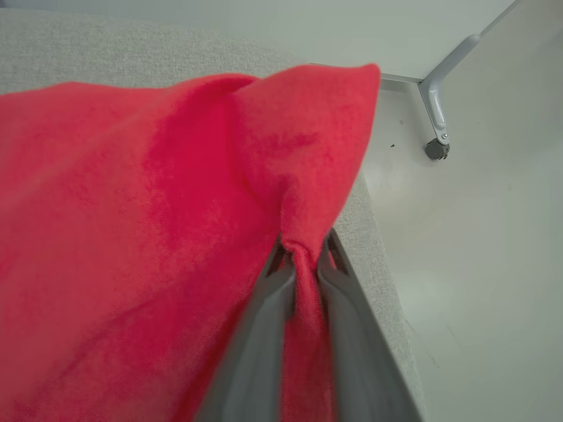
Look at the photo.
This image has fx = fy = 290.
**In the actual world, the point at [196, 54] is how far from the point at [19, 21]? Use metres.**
0.108 m

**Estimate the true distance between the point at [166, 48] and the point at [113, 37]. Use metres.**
0.034 m

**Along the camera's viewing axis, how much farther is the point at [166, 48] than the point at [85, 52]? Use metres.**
0.028 m

